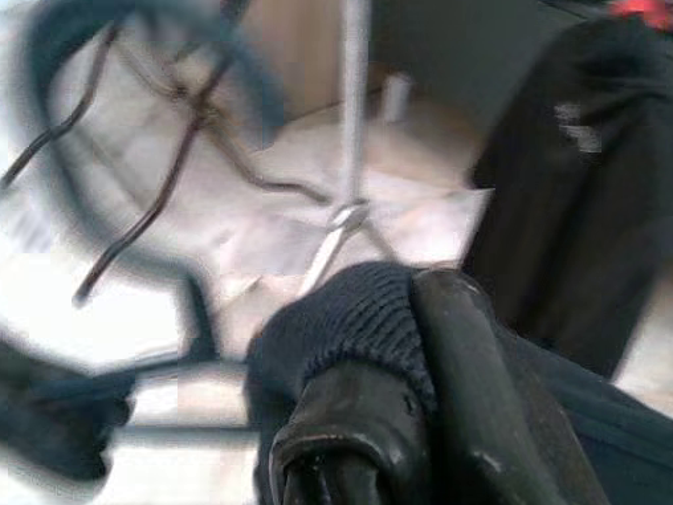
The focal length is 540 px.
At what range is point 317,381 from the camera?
0.211 ft

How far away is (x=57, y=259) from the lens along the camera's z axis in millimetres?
1134

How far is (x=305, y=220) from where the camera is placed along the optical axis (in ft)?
4.281

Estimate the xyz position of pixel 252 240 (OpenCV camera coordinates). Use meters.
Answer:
(-0.192, -0.027, 1.237)

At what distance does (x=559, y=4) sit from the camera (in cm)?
101.1

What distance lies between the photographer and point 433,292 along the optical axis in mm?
74

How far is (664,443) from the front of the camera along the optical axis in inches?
6.02

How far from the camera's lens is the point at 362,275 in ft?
0.266

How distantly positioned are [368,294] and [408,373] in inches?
0.60

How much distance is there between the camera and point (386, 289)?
0.076 metres

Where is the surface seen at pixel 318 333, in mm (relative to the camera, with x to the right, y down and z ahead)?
(-2, 11, 74)

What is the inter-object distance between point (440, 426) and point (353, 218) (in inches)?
33.82

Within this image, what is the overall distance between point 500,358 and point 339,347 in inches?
0.77

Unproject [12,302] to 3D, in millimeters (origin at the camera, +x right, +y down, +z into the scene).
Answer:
(-629, 98, 1049)

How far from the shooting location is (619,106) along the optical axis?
1.405 ft

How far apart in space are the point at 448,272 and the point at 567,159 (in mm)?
465

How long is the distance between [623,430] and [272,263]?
1069mm
